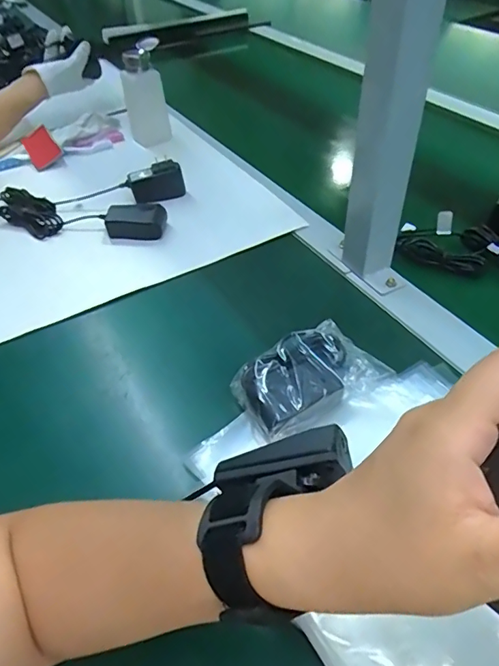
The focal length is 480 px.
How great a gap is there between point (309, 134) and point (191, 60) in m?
0.53

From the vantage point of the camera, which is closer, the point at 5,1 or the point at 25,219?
the point at 25,219

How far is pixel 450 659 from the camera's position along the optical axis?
27.6cm

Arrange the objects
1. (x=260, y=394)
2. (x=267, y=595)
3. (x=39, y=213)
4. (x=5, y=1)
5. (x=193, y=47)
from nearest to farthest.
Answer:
1. (x=267, y=595)
2. (x=260, y=394)
3. (x=39, y=213)
4. (x=193, y=47)
5. (x=5, y=1)

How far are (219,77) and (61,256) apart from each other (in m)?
1.03

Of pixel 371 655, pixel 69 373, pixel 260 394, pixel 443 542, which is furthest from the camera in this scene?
pixel 69 373

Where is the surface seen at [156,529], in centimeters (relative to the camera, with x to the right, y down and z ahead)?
(-4.9, 10.4, 25.2)

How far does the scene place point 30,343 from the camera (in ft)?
1.56

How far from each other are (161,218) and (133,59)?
12.10 inches

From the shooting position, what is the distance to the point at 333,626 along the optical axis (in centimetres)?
28.8

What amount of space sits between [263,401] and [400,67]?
0.954 ft

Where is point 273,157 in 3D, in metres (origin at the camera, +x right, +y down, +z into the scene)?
(0.087, -0.647, 1.765)

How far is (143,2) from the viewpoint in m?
2.04

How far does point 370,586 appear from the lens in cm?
16.6

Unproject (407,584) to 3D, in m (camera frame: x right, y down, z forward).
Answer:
(0.052, 0.082, 0.155)

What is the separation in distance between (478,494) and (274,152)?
5.738ft

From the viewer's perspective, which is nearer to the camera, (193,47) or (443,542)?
(443,542)

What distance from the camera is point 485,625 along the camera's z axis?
28.7 cm

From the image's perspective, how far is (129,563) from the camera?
0.25m

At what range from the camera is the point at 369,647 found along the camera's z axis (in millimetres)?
281

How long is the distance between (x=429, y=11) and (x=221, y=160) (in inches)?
13.89

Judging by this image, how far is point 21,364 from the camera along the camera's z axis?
46.2cm
